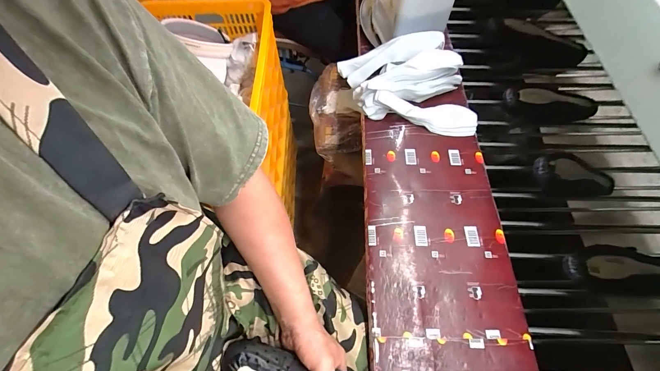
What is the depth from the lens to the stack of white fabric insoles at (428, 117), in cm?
66.1
